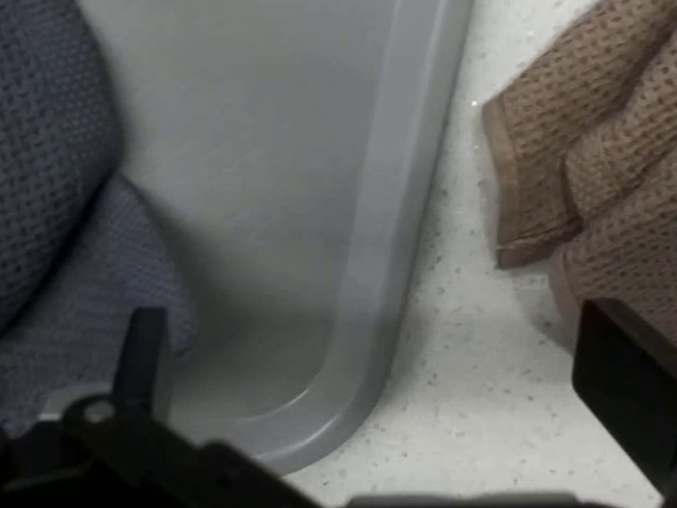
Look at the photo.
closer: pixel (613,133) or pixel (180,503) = pixel (180,503)
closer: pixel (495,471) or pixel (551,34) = pixel (551,34)
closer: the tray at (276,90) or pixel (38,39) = pixel (38,39)
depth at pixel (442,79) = 259 mm
